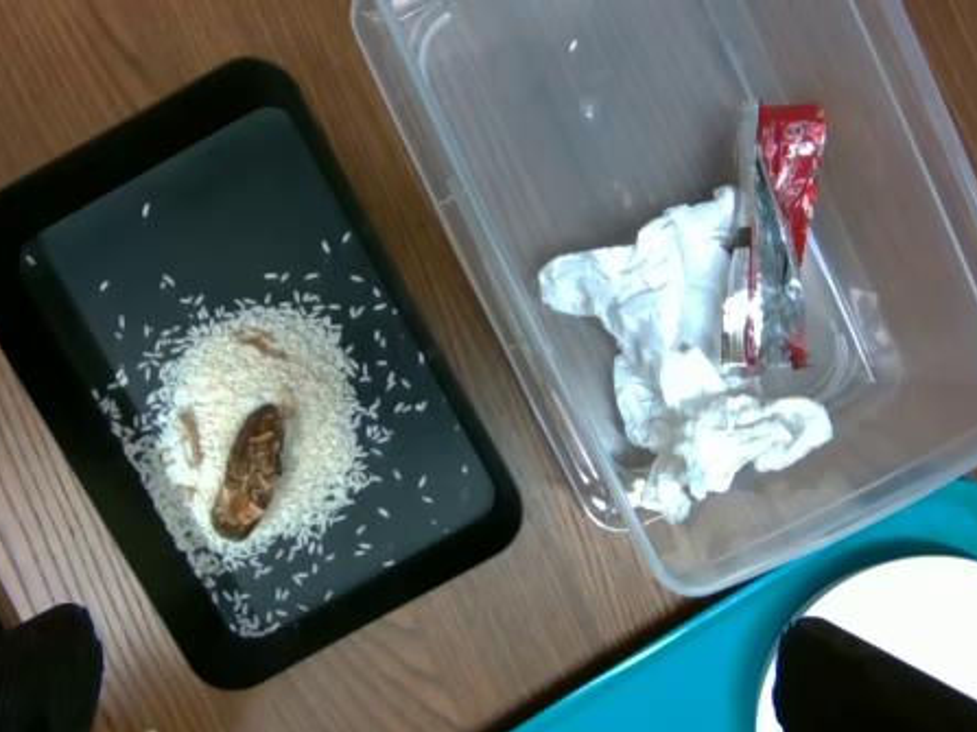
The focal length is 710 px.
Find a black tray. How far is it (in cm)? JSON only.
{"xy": [217, 160], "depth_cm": 36.8}
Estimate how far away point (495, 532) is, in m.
0.389
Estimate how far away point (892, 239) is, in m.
0.340
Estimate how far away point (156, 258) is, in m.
0.370
